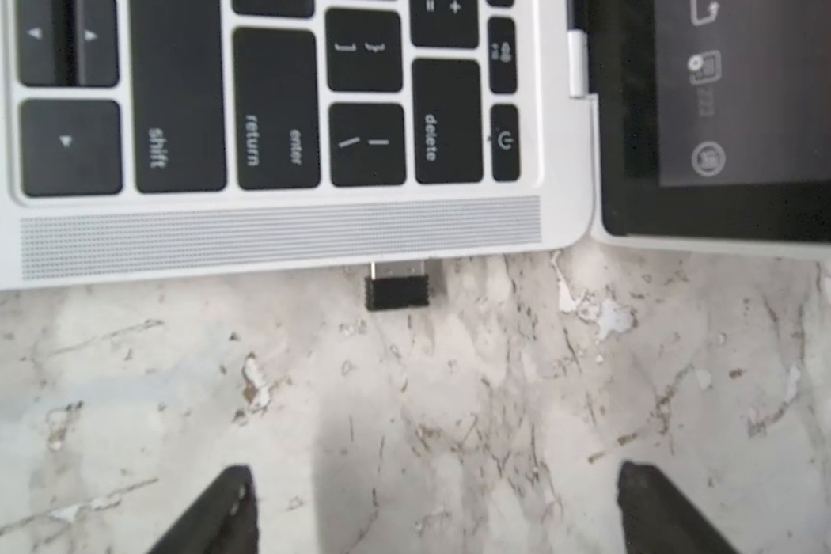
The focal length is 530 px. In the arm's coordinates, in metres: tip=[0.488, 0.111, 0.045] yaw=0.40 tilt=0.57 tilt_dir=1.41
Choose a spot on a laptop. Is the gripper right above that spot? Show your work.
Laptop: pixel (108, 2)
Going straight down, the gripper lands at: (402, 431)
Offset right in the image ≈ -0.061 m
Offset up in the image ≈ 0.084 m
Image right, in the arm's axes = (cos(yaw), sin(yaw)) = (cos(0.40), sin(0.40)) = (0.921, 0.389)
Image up, in the arm's axes = (-sin(yaw), cos(yaw)) = (-0.389, 0.921)
Move = offset right × image right + offset up × image up = -0.061 × (0.921, 0.389) + 0.084 × (-0.389, 0.921) = (-0.089, 0.054) m
Goal = tip + move = (0.488, 0.111) + (-0.089, 0.054) = (0.399, 0.165) m
Distance to move = √((-0.089)² + 0.054²) = 0.104 m
Lined up (within 0.02 m)? 0.104 ≥ 0.02, so no
